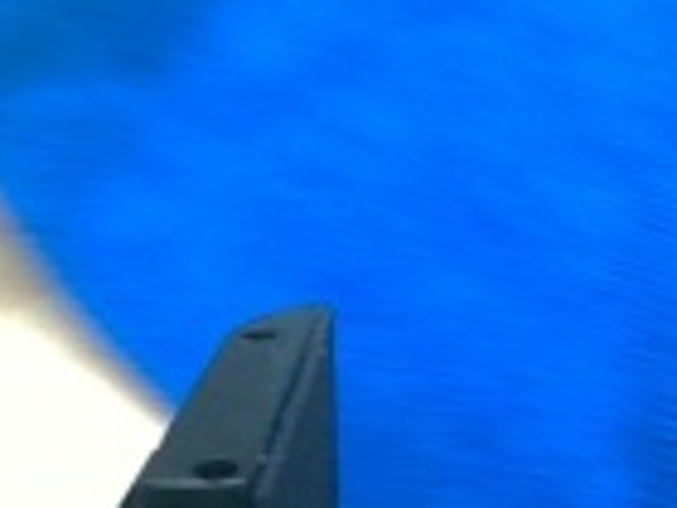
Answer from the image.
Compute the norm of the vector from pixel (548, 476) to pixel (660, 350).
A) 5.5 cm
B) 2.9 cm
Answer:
B
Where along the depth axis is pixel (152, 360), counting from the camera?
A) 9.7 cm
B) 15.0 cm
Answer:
B
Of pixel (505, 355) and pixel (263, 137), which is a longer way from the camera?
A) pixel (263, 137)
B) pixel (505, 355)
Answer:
A
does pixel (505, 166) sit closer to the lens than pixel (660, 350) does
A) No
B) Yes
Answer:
A
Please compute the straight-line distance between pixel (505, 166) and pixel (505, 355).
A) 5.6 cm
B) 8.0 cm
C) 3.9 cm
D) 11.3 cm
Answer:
C
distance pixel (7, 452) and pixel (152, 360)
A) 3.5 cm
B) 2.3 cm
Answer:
B
